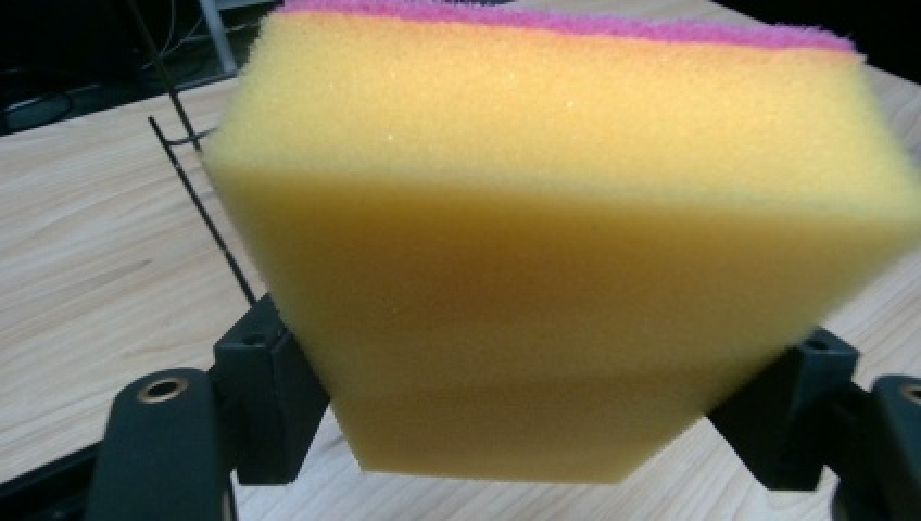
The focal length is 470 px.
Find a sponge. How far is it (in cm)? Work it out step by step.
Position in the image: (554, 250)
Edge pixels: (234, 223), (877, 272)
Span in the image = sqrt((877 - 234)^2 + (272 - 223)^2) = 645 px
Actual span: about 5.8 cm
Distance from the camera = focal length * actual span / span in the image = 470 * 5.8 / 645 = 4.2 cm
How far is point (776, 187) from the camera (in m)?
0.037
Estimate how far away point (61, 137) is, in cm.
33.8
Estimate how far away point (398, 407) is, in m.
0.075
